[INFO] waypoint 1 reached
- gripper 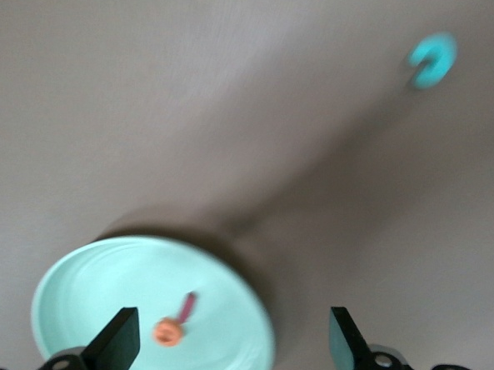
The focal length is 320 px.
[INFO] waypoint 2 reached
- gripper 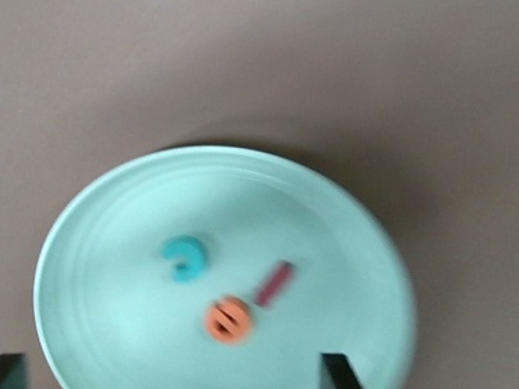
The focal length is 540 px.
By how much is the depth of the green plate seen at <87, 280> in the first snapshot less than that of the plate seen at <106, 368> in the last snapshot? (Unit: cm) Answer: 5cm
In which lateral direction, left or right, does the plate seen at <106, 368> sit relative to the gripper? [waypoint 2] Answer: left
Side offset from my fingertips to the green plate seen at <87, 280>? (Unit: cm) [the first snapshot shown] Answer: left by 13cm
